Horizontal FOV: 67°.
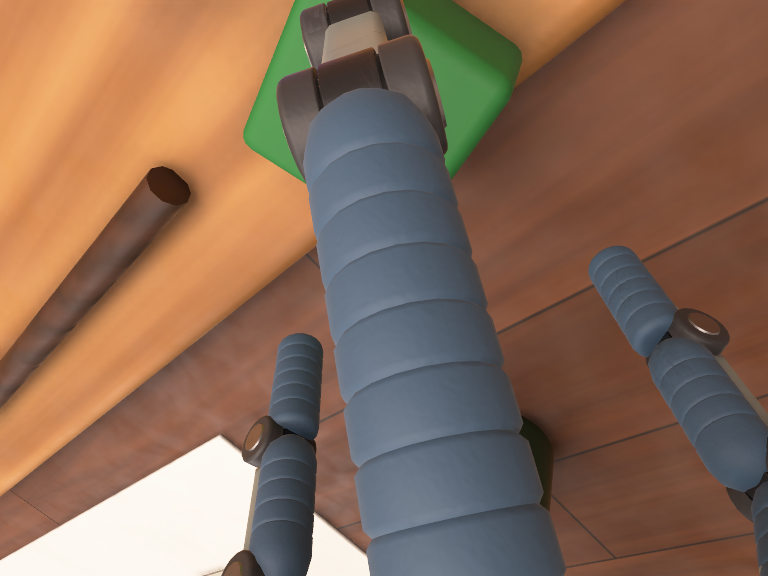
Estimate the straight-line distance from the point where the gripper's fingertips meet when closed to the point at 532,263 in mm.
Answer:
121

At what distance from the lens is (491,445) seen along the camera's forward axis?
1.81 inches

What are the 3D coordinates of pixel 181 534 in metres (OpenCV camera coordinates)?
(-0.199, 0.243, 0.571)

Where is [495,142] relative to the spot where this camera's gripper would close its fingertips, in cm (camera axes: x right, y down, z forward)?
(3.5, -4.9, 7.6)

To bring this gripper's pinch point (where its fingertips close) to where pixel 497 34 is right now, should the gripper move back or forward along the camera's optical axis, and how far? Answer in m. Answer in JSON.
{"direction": "forward", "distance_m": 0.022}

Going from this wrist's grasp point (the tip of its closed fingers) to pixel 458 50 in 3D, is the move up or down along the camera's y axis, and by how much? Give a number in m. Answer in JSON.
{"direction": "up", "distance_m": 0.056}

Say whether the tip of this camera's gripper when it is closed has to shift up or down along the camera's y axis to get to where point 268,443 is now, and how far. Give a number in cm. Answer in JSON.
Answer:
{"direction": "down", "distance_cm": 5.9}

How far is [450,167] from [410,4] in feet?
0.165

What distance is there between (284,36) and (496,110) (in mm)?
70

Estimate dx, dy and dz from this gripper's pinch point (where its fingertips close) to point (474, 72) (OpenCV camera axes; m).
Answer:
(0.013, -0.050, -0.003)

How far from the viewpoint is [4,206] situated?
33.2 cm

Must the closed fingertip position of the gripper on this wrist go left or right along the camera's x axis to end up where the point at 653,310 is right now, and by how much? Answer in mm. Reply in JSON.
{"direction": "right", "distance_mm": 61}

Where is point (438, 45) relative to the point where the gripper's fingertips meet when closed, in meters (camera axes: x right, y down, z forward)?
(0.002, -0.057, -0.005)

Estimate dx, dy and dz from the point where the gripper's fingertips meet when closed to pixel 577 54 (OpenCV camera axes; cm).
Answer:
(6.0, -7.5, 4.7)

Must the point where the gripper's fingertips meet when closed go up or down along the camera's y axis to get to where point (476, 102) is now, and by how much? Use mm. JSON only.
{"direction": "up", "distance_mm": 42}

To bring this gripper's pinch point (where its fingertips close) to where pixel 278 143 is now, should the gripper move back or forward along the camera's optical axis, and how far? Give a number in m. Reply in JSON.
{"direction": "forward", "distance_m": 0.028}

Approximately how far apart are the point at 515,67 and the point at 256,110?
0.286 feet

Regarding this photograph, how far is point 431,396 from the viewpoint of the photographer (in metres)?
0.047

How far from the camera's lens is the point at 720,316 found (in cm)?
26.9

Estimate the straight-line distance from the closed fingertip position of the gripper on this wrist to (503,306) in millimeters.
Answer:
137
